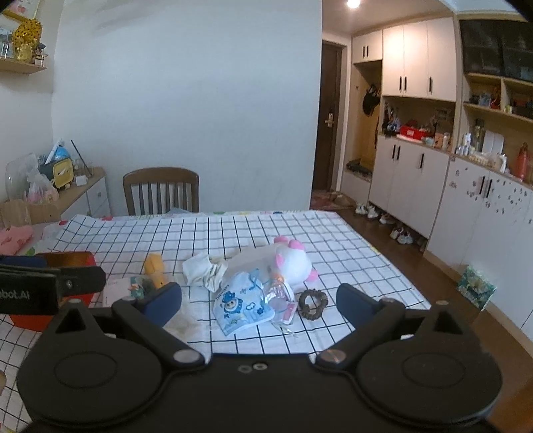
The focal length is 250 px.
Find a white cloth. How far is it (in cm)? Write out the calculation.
Pixel: (200, 272)
Endpoints: (197, 286), (208, 256)
Apparent size = sqrt((208 - 197)^2 + (286 - 256)^2) = 32 px
Actual size: about 6.2 cm
Distance = focal length * actual size / apparent size = 250 * 6.2 / 32 = 48.4 cm
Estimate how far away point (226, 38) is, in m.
1.07
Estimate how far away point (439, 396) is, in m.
0.03
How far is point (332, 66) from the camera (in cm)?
266.4
